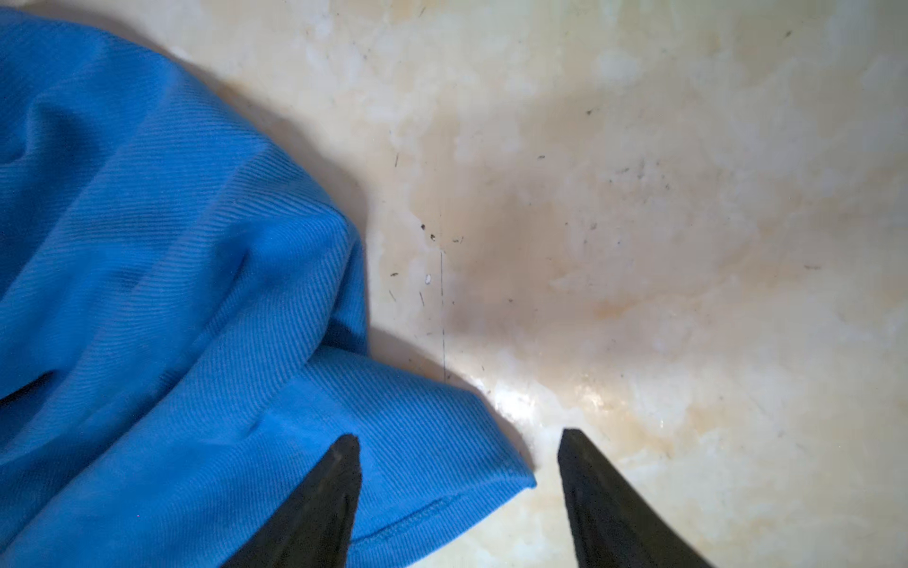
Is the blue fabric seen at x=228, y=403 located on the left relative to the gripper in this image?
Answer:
yes
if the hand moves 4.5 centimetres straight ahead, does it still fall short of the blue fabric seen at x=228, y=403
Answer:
no
